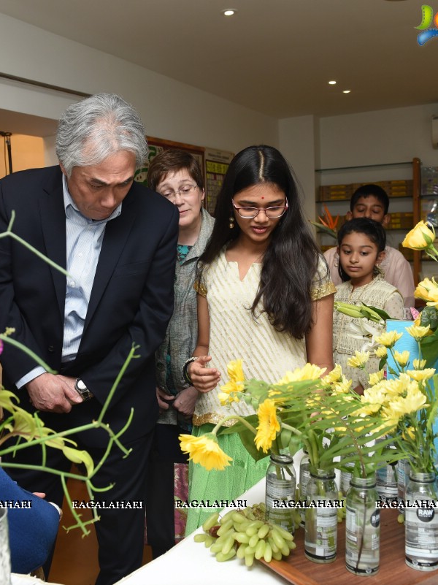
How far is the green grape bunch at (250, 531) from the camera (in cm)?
107.0
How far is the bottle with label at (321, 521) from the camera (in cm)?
100.6
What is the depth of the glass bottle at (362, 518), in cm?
96.5
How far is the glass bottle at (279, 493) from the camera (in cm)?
108.9
